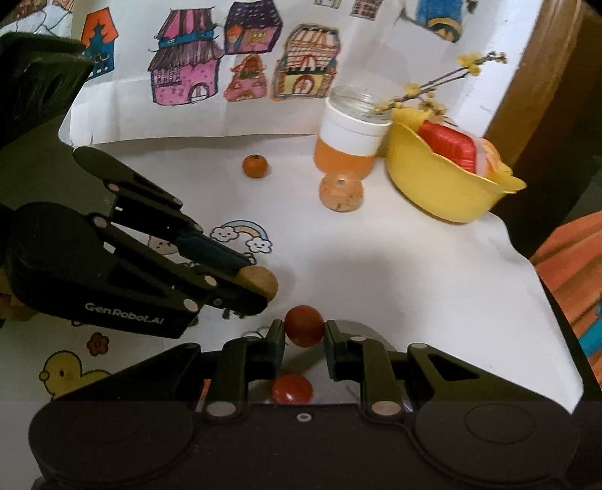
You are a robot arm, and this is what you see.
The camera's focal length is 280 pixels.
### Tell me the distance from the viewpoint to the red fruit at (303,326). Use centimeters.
About 14.3 cm.

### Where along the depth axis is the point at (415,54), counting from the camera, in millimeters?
I'd estimate 295 mm.

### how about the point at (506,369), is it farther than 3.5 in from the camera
Yep.

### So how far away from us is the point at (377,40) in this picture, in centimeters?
I'd estimate 26.6 cm.

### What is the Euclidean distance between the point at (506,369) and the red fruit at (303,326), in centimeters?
roughly 23.5 cm

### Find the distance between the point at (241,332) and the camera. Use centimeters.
Somewhere near 19.4 cm.

